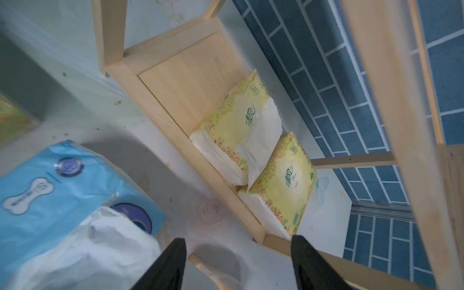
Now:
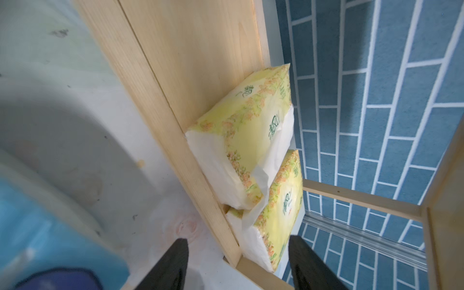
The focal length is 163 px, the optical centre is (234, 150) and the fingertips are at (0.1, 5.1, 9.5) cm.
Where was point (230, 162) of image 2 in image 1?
[217, 145]
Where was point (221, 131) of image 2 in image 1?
[204, 126]
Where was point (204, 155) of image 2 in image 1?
[205, 148]
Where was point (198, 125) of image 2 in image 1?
[195, 129]
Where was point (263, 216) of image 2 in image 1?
[261, 185]
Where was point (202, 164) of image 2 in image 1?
[206, 155]
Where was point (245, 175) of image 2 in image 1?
[231, 152]
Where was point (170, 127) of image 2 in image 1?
[179, 135]
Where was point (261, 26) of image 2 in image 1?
[234, 52]
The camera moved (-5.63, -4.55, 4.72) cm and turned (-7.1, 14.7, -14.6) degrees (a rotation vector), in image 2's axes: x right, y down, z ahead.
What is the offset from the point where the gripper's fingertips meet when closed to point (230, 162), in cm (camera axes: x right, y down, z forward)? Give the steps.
Match in image 1: (217, 145)
Lens distortion: small
Without the rotation = (217, 145) rotated by (7.1, -14.7, 14.6) degrees = (177, 114)
Shift in x = 177 − 230 = -53 px
Pixels from centre = 177 − 234 = -57 px
Depth = (focal length × move right − pixels from centre × move ahead) / shift = (163 × (-5.63) − (-57) × 4.72) / (-53) = (-917.69 − (-269.04)) / (-53) = -648.65 / (-53) = 12.2 cm
Right of the camera = (x − centre x) × depth / focal length = (230 − 234) × 12.2 / 163 = -0.3 cm
Down from the camera = (y − centre y) × depth / focal length = (162 − 150) × 12.2 / 163 = 0.9 cm
Offset = (right, down, depth) − fingertips = (-0.3, 0.9, 12.2) − (0.1, 5.1, 9.5) = (-0.4, -4.2, 2.7) cm
Would the fingertips close on that exact spot? no
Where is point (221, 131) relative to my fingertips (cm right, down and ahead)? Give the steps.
Match in image 1: (204, 126)
Lens distortion: small
Without the rotation = (204, 126) rotated by (7.1, -14.7, 14.6) degrees = (167, 89)
Shift in x = 167 − 221 = -54 px
Pixels from centre = 167 − 234 = -67 px
Depth = (focal length × move right − pixels from centre × move ahead) / shift = (163 × (-5.63) − (-67) × 4.72) / (-54) = (-917.69 − (-316.24)) / (-54) = -601.45 / (-54) = 11.1 cm
Right of the camera = (x − centre x) × depth / focal length = (221 − 234) × 11.1 / 163 = -0.9 cm
Down from the camera = (y − centre y) × depth / focal length = (131 − 150) × 11.1 / 163 = -1.3 cm
Offset = (right, down, depth) − fingertips = (-0.9, -1.3, 11.1) − (0.1, 5.1, 9.5) = (-1.0, -6.4, 1.6) cm
Would the fingertips close on that exact spot? no
